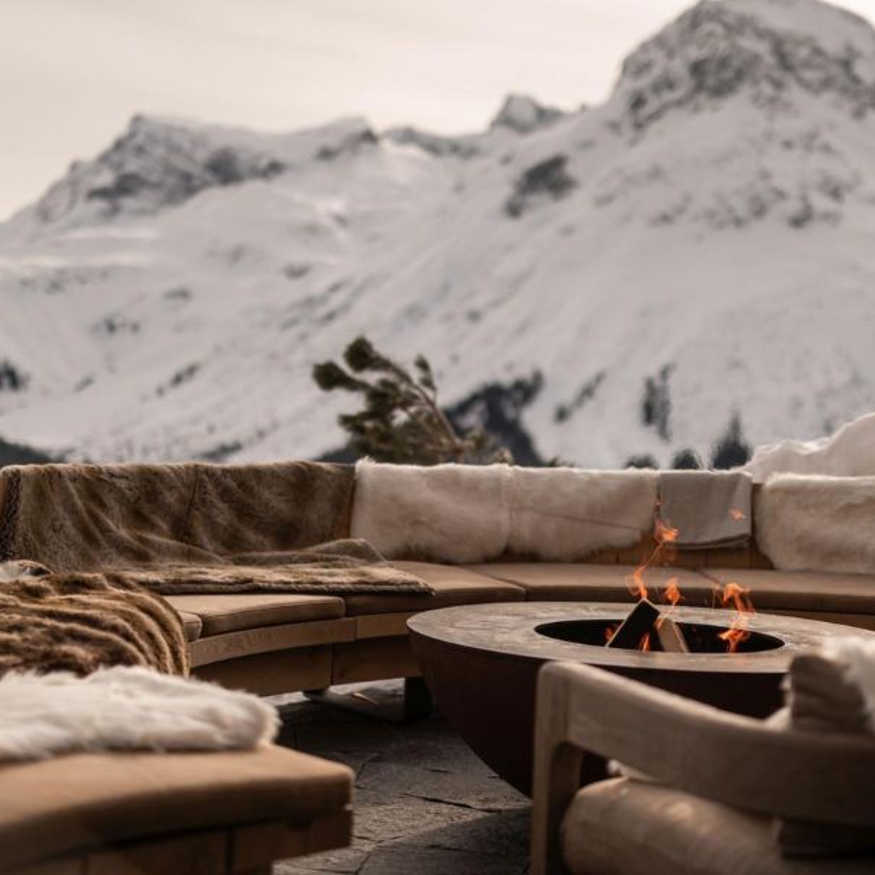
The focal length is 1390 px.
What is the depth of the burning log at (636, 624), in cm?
304.5
